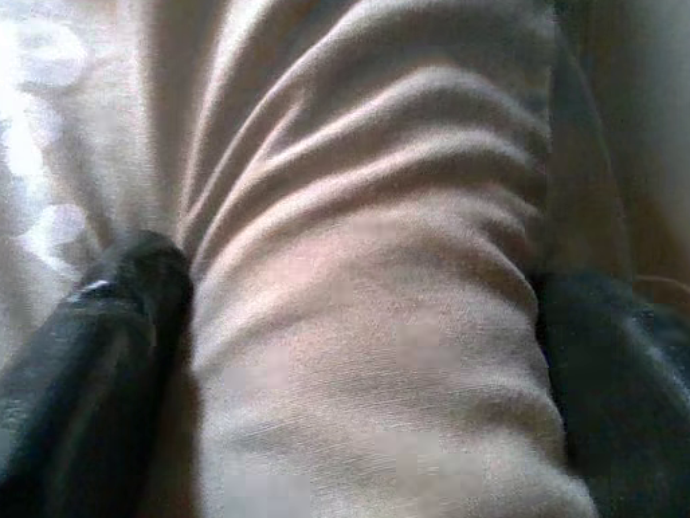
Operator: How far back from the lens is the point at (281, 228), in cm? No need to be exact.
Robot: 9 centimeters
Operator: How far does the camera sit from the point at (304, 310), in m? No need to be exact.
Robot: 0.08 meters
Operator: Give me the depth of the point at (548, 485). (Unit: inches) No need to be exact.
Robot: 3 inches
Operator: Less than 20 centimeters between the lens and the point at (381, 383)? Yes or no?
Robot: yes
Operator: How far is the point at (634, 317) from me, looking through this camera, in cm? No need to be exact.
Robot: 7 centimeters
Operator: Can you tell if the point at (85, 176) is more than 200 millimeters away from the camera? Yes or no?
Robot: no
